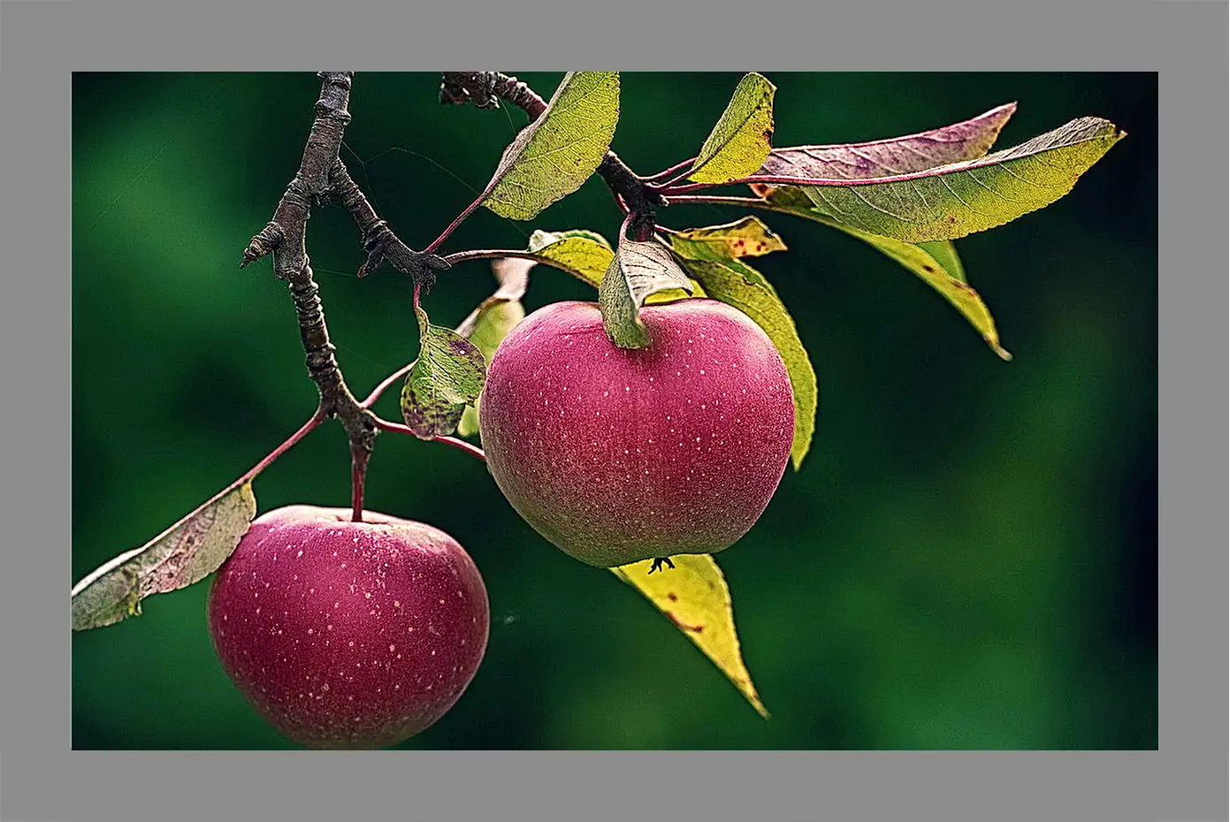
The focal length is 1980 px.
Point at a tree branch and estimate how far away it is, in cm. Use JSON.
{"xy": [301, 267], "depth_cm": 46.4}
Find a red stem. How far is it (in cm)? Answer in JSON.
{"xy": [434, 438], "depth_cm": 49.2}
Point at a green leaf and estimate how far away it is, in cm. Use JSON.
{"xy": [967, 188], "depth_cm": 46.4}
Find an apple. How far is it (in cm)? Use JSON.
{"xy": [638, 429], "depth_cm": 44.7}
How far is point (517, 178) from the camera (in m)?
0.464
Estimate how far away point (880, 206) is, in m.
0.473
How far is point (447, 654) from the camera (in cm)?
51.2
